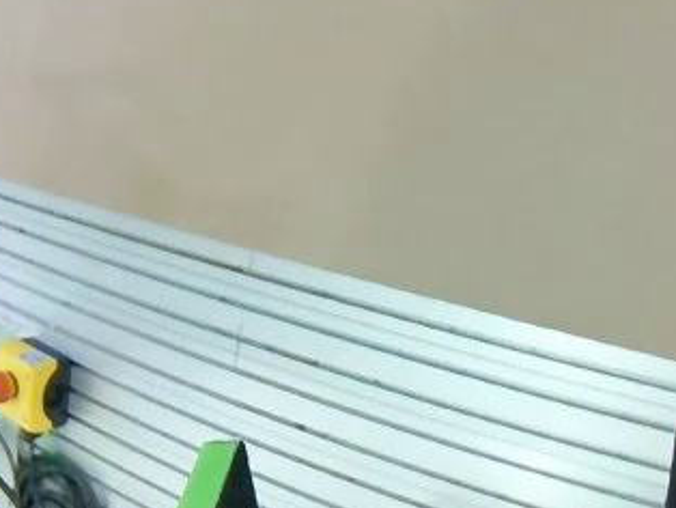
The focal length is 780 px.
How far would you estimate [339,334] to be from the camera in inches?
25.72

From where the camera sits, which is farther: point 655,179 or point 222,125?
point 222,125

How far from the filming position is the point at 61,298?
2.711 ft

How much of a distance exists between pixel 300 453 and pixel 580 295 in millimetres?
349

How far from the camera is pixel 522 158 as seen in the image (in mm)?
428

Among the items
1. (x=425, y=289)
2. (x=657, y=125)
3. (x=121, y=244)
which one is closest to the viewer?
(x=657, y=125)

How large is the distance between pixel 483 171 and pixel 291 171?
0.423ft

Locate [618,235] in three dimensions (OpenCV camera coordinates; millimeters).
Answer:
(151, -9, 404)

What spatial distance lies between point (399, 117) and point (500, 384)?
0.772ft

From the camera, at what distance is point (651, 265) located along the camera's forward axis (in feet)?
1.299

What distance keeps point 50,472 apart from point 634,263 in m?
0.692

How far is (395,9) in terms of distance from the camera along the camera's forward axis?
46.0 centimetres

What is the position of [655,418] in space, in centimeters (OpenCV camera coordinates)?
(22.7, 12.2, 52.7)

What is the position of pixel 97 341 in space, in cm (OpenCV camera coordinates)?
(-25.4, 9.2, 80.0)

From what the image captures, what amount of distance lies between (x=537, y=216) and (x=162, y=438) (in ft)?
1.608

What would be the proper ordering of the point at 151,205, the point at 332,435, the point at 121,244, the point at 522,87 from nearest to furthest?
the point at 522,87
the point at 151,205
the point at 332,435
the point at 121,244

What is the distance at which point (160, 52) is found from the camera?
1.817 feet

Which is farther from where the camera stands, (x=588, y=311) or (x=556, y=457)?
(x=556, y=457)

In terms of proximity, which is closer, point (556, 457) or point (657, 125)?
point (657, 125)

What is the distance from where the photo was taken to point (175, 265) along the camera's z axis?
0.738 m

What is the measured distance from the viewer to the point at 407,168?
1.518 feet

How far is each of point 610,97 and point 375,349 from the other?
0.310 m

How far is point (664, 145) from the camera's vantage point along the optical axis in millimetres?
388
